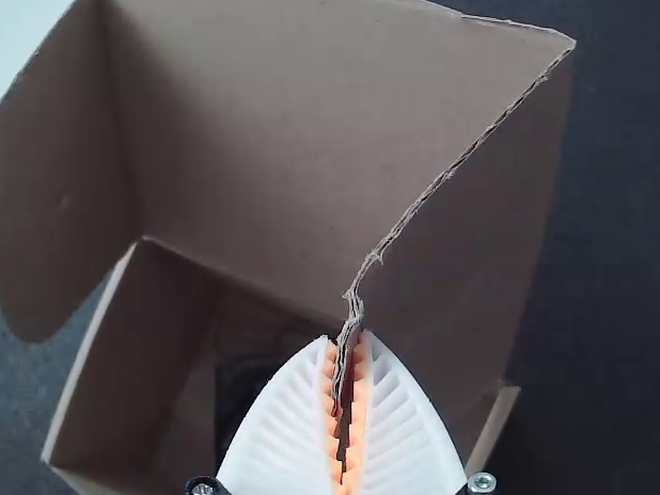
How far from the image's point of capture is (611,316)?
274 mm

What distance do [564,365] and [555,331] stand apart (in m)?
0.019

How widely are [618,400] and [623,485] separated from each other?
0.152 feet

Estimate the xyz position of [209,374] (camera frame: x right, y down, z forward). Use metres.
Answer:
(-0.069, 0.073, 0.325)

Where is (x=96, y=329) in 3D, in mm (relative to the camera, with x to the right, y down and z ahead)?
(-112, 39, 259)

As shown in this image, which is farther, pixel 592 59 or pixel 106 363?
pixel 592 59

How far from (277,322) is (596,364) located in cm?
17.4

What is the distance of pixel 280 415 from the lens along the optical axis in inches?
4.77

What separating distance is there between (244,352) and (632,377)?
8.38 inches

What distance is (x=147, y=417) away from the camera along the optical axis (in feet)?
1.019

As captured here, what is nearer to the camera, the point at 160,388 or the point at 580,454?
the point at 580,454

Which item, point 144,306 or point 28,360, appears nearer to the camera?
point 144,306

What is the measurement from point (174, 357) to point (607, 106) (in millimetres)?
298

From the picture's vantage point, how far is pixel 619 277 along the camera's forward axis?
0.279 meters

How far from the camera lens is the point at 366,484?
103mm

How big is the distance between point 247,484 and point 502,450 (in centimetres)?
20.1

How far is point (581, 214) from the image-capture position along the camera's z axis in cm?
29.8

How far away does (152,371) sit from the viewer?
11.95 inches

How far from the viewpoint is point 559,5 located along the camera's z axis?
35.3 cm

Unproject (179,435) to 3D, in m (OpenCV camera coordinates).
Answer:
(-0.087, 0.109, 0.316)

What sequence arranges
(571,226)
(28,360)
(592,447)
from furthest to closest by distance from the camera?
(28,360)
(571,226)
(592,447)

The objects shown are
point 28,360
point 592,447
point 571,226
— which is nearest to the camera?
point 592,447

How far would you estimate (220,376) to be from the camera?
321 mm
